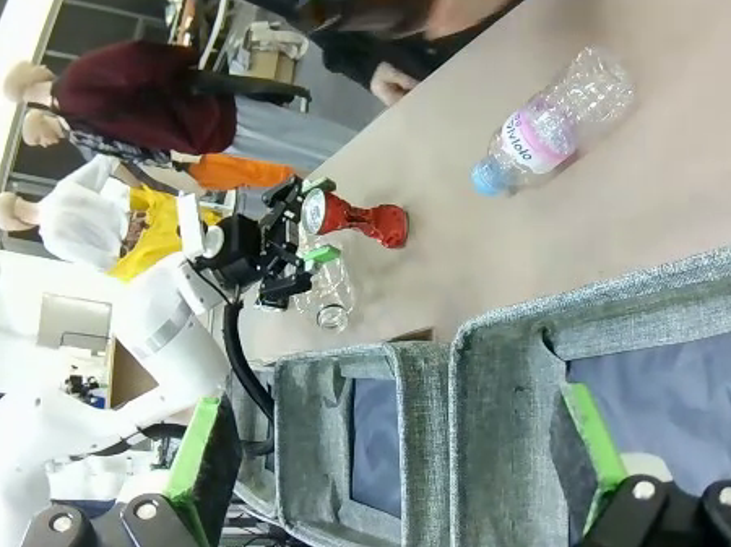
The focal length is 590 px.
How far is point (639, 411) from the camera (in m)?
0.368
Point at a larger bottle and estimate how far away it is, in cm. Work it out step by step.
Pixel: (562, 117)
Opposite edges: (526, 103), (573, 155)
Span in pixels = √((573 − 526)² + (155 − 103)²) = 70 px
Real span ≈ 5.6 cm
Distance from the camera = focal length × real span ÷ span in pixels = 590 × 5.6 ÷ 70 = 47.2 cm
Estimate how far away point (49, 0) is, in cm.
363.1
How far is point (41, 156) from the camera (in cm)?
510.8
